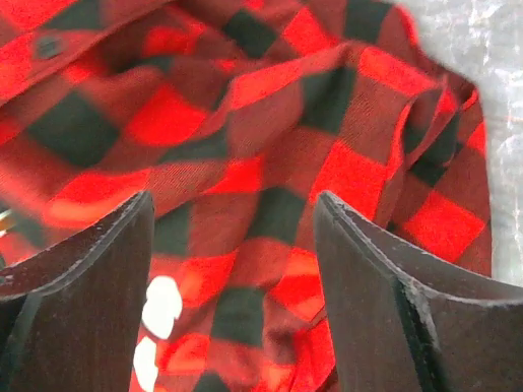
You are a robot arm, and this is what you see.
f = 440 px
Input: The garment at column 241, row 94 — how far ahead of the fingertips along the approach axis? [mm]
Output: 80
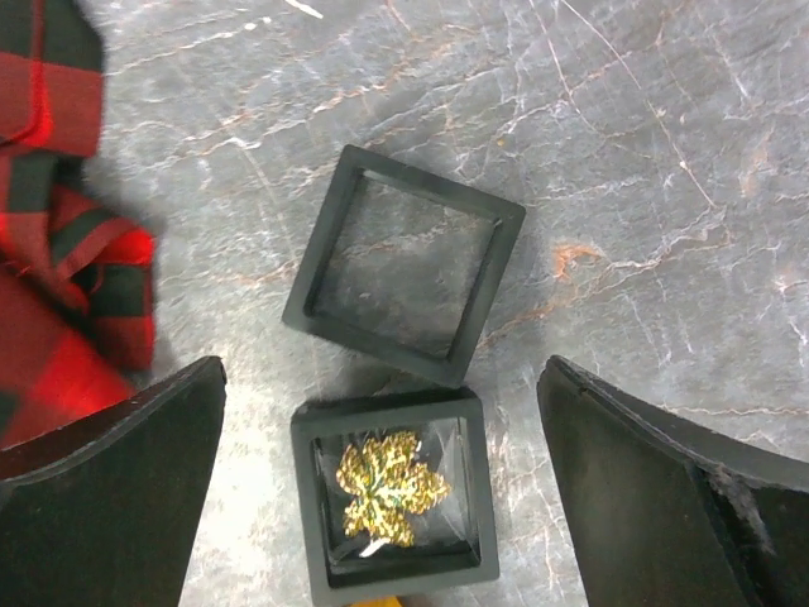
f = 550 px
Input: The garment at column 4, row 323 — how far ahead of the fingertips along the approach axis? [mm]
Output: 27
